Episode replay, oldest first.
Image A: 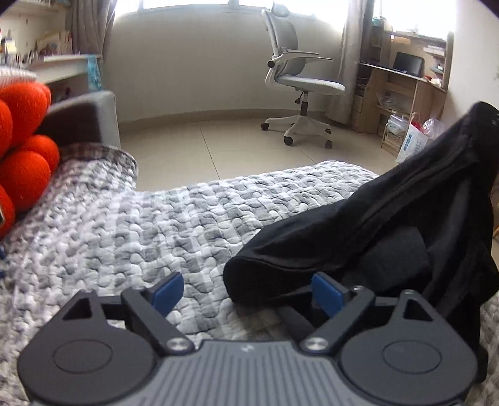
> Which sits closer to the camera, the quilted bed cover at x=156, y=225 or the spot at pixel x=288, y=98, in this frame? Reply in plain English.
Going with the quilted bed cover at x=156, y=225.
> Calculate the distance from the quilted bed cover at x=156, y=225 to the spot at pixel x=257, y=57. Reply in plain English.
That's roughly 2.04 meters.
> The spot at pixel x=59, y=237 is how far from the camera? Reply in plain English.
Looks like 0.23 meters.
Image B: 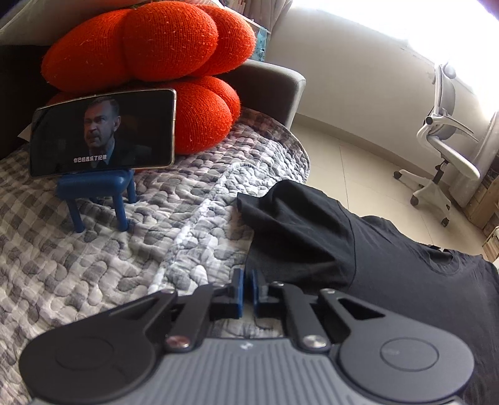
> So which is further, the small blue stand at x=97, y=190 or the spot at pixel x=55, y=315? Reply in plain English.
The small blue stand at x=97, y=190, I'd say.
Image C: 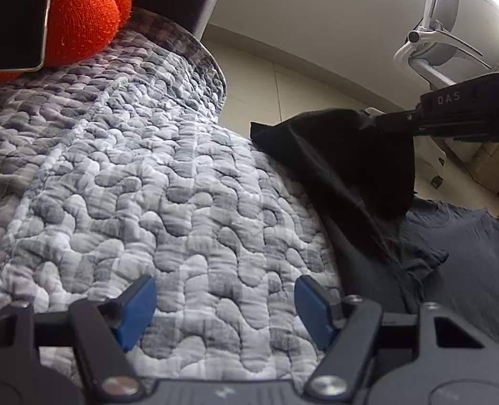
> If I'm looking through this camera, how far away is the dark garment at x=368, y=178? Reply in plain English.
0.30 meters or so.
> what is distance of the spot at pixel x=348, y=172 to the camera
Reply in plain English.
Its depth is about 0.30 meters.
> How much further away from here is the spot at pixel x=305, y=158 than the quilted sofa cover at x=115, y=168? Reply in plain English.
The spot at pixel x=305, y=158 is 0.07 meters farther back.
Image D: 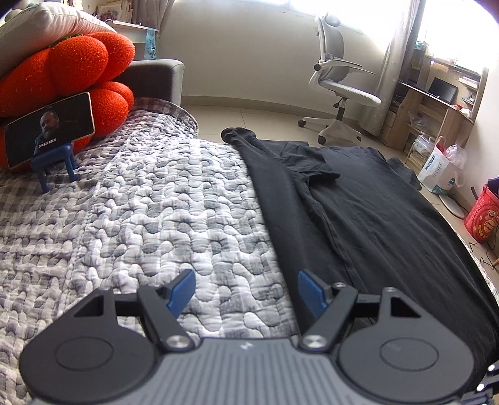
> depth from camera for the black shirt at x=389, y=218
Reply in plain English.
0.30 meters from the camera.
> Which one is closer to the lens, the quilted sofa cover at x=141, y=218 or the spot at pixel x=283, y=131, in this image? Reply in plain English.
The quilted sofa cover at x=141, y=218 is nearer the lens.
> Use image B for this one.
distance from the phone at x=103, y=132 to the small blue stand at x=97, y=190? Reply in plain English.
About 0.05 meters.
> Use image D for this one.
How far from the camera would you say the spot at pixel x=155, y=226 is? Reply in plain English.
0.22 meters from the camera.
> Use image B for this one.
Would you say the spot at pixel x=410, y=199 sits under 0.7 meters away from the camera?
Nope.
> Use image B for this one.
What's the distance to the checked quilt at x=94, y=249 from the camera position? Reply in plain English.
I'd estimate 0.19 meters.
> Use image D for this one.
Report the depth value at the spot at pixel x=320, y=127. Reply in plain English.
1.81 meters from the camera.
